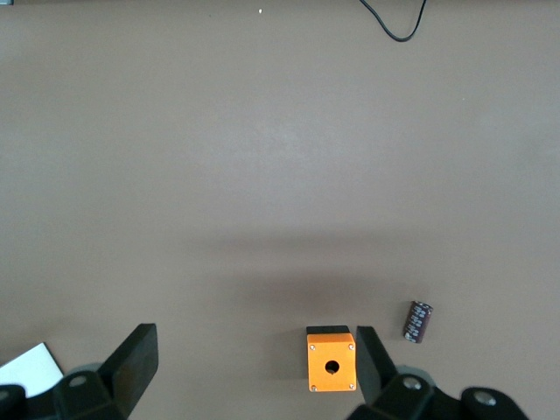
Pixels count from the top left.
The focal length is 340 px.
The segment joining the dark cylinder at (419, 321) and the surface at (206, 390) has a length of 38.1 cm.
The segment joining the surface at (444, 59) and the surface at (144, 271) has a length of 60.0 cm.
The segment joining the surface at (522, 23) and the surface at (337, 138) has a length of 34.0 cm.
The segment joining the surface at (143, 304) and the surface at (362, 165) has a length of 43.5 cm.
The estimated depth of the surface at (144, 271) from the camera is 57.1 cm.
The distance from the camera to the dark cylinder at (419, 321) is 54.2 cm.
